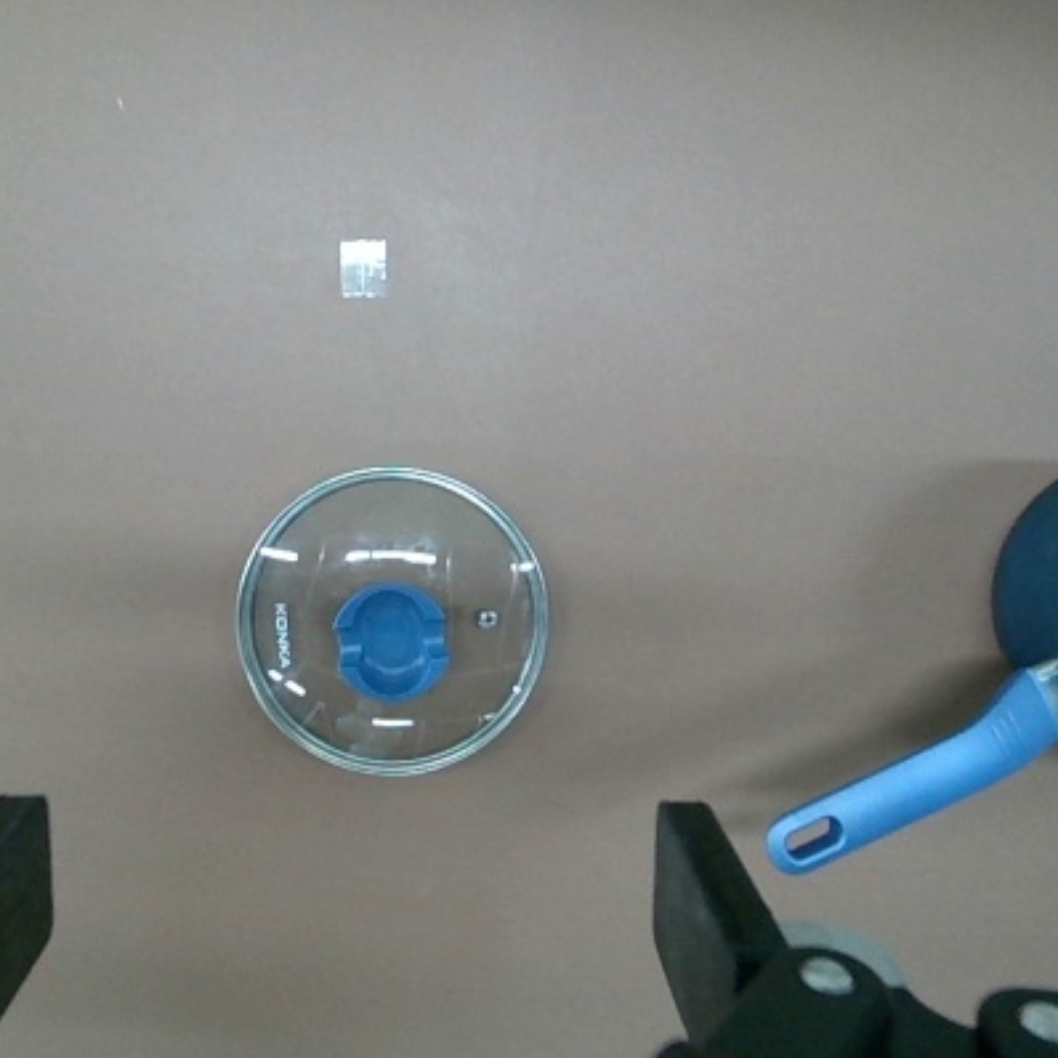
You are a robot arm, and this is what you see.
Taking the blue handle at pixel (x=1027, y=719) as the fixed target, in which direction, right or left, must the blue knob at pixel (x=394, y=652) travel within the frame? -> right
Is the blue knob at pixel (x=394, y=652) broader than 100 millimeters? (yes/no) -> no
